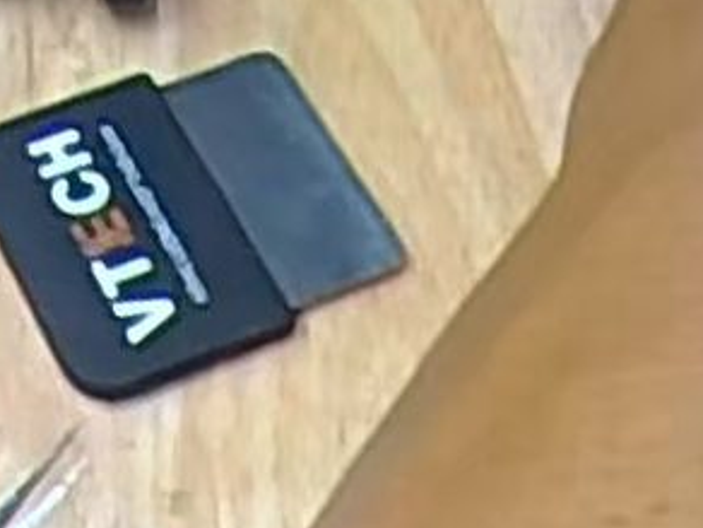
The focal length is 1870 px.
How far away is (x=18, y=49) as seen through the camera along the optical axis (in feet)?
0.753

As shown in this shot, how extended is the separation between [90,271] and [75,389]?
14 mm

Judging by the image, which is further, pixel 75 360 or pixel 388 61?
pixel 388 61

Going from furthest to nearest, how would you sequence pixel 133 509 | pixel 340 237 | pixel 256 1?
pixel 256 1 > pixel 340 237 > pixel 133 509

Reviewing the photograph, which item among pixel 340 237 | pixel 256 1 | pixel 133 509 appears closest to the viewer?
pixel 133 509

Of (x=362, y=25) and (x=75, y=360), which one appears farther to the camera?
(x=362, y=25)

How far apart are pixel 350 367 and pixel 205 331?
1.6 cm

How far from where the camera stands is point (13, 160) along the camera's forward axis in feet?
0.709

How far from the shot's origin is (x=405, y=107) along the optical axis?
0.228m

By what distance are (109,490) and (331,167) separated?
0.050 m

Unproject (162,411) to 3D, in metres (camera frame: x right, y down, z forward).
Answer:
(-0.020, 0.016, 0.201)

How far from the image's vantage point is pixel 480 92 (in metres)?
0.231

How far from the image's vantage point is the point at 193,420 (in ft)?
0.658

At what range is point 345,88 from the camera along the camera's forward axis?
229mm

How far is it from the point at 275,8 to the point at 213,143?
0.025m

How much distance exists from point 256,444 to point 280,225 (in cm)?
2.8

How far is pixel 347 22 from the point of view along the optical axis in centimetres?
23.6

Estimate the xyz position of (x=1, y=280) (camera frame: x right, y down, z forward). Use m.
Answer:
(-0.039, 0.002, 0.209)

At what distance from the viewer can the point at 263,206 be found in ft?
0.710

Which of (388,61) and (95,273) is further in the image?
(388,61)

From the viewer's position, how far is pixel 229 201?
0.215 m

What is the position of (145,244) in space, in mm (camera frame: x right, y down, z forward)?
(-23, -2, 210)

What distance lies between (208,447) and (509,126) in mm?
57
